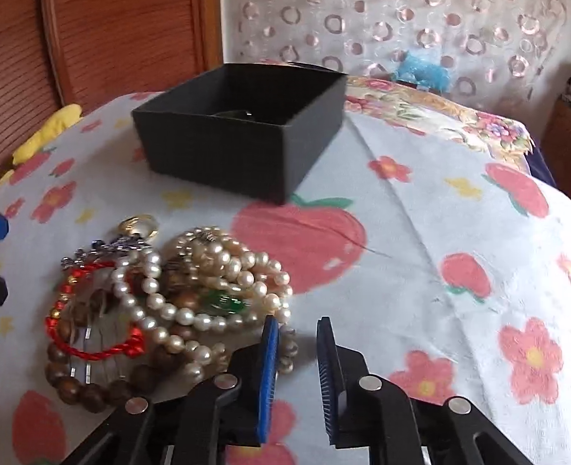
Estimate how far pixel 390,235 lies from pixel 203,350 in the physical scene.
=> ~12.3 centimetres
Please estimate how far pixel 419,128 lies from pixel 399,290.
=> ~95.2 centimetres
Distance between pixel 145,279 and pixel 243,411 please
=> ~8.1 centimetres
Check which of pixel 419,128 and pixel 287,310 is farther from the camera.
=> pixel 419,128
